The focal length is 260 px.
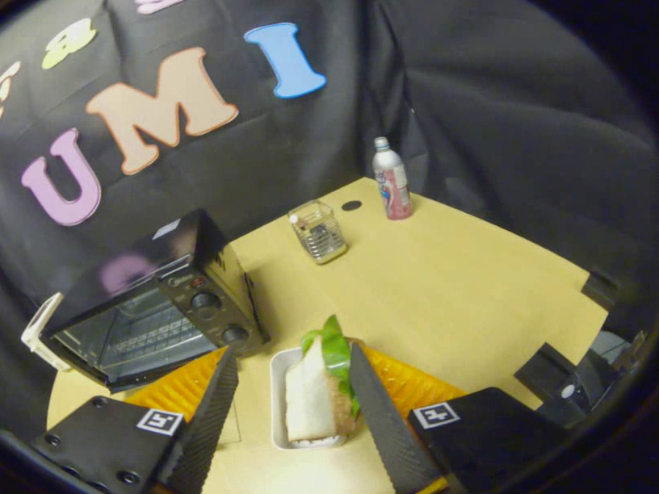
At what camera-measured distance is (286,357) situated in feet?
0.943

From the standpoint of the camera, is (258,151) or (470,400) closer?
(470,400)

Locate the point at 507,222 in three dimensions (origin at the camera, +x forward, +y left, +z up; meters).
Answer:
(0.746, -0.610, 0.094)

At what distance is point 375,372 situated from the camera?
0.106 metres

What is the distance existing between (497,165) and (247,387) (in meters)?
0.888

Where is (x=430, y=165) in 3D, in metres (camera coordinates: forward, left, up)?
(0.884, -0.381, 0.341)

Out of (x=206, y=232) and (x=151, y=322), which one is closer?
(x=206, y=232)

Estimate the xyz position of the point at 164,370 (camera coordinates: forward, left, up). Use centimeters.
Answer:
(30.5, 24.6, -22.1)

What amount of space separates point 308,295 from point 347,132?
1.834ft

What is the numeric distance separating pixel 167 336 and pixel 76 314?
0.164 meters

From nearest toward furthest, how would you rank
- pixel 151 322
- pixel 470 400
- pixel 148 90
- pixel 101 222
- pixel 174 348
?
1. pixel 470 400
2. pixel 174 348
3. pixel 151 322
4. pixel 148 90
5. pixel 101 222

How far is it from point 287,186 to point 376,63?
21.74 inches

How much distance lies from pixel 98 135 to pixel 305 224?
64.4 centimetres

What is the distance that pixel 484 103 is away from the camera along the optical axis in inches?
21.51

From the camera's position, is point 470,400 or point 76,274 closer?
point 470,400

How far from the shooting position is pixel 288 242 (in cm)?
61.1

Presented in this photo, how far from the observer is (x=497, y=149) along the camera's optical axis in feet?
2.044

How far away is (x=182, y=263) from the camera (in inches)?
9.67

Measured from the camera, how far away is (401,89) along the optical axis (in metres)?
0.713

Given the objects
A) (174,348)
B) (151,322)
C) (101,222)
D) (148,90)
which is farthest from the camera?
(101,222)

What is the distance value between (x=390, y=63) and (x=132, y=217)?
971mm

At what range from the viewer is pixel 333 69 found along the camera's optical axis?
0.602 meters

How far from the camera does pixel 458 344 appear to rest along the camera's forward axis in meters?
0.270
